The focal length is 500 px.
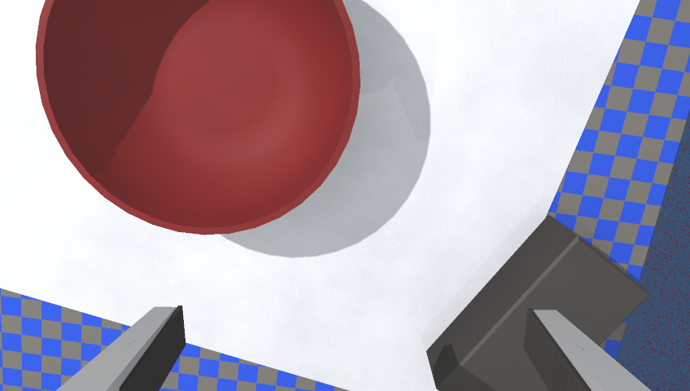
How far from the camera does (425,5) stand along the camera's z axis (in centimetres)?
22.7

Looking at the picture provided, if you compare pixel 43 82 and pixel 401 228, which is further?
pixel 401 228

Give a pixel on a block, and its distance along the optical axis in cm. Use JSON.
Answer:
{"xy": [518, 287], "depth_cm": 22.9}

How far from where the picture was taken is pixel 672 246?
0.92m

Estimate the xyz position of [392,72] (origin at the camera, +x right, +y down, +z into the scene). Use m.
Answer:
(0.022, -0.057, 0.234)

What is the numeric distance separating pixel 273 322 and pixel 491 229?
122mm

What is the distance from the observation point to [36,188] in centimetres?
24.9

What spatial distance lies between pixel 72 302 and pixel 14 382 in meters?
0.06

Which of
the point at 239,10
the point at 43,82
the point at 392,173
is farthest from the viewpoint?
the point at 392,173

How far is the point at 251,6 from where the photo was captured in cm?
22.3

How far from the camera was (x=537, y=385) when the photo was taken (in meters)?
0.23

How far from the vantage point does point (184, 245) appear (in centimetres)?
25.5

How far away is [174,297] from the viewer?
10.31 inches

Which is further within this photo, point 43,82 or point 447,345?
point 447,345

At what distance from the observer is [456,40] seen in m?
0.23

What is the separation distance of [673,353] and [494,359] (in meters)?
0.96

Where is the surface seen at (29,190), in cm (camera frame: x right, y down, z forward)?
(-15.7, -0.3, 24.9)

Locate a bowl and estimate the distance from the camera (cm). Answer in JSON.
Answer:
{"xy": [200, 103], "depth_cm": 23.4}

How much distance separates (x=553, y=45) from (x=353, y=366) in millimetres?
189
